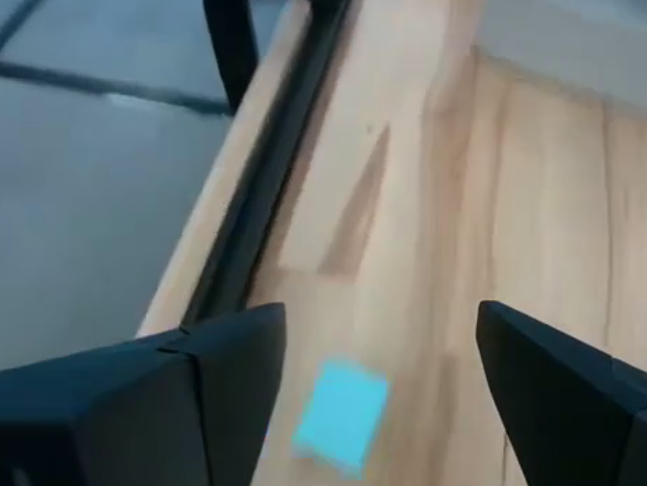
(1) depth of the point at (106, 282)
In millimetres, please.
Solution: 1110 millimetres
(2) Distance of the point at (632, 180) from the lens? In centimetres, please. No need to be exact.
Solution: 24 centimetres
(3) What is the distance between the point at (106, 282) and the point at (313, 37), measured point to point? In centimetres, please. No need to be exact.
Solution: 100 centimetres
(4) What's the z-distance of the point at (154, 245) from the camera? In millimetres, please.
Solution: 1155 millimetres
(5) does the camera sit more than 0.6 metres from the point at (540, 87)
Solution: No
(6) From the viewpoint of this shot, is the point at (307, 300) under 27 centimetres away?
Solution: Yes
